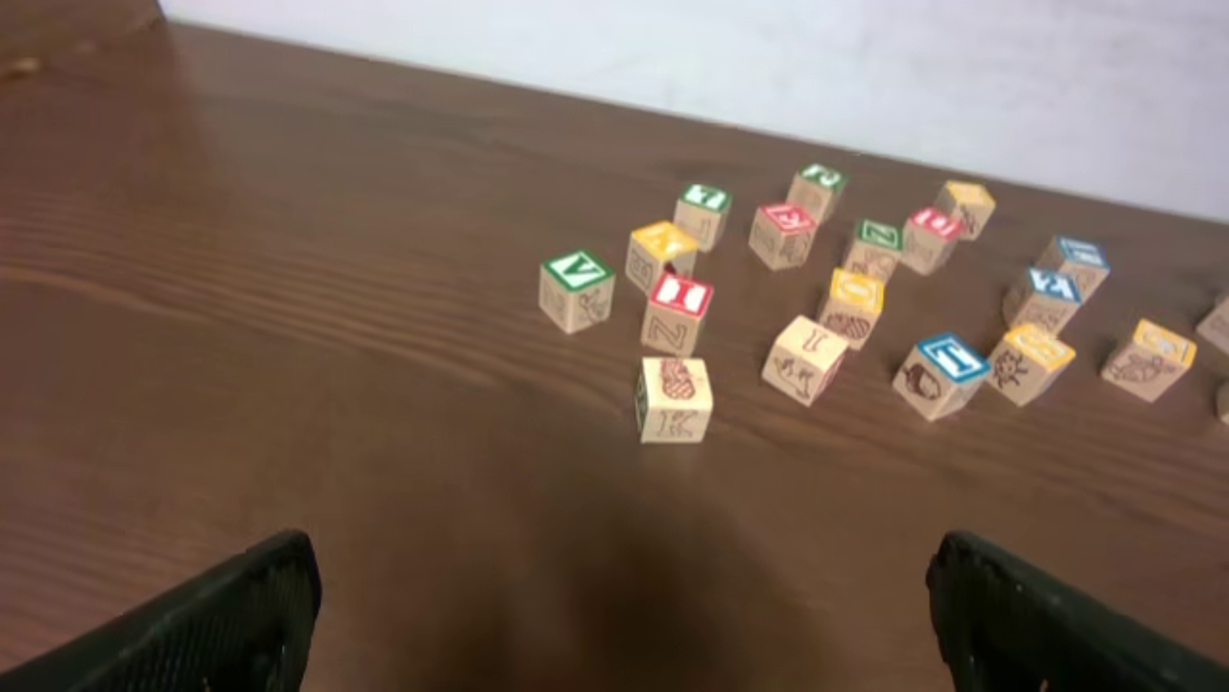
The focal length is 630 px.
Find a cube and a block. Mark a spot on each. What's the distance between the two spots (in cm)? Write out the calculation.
Cube: at (578, 279), depth ≈ 33.4 cm
Block: at (809, 348), depth ≈ 31.7 cm
Gap across the image ≈ 12.3 cm
Depth gap = 33.4 − 31.7 = 1.7 cm
Distance = √(gap across the image² + depth gap²) = √(12.3² + 1.7²) = 12.4 cm
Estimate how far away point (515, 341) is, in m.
0.34
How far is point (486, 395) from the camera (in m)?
0.31
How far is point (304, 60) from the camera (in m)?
0.56
